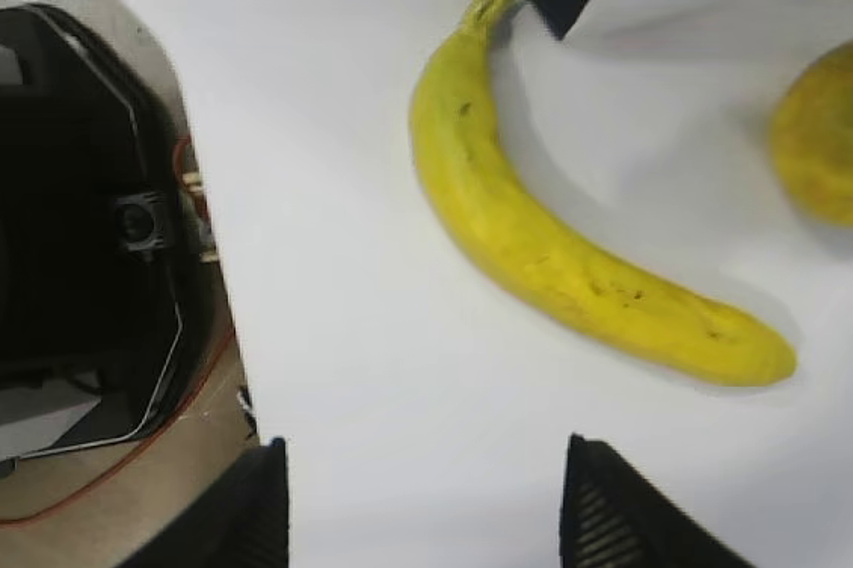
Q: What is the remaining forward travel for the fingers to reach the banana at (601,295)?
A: 18.8 centimeters
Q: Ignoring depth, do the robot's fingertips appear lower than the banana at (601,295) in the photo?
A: yes
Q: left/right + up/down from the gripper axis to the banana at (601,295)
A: right: 7.8 centimeters, then down: 4.0 centimeters
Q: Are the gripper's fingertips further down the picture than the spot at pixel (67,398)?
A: yes
